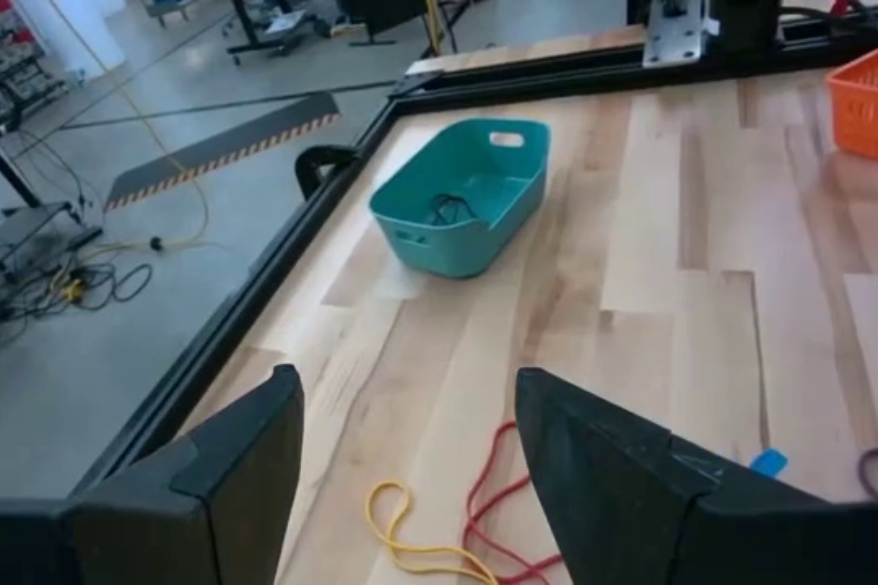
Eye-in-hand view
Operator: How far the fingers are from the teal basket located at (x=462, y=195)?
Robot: 0.408 meters
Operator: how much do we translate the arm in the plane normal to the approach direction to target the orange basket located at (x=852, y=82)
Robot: right: 0.320 meters, then up: 0.072 meters
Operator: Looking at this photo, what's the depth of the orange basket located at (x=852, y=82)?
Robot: 0.354 meters
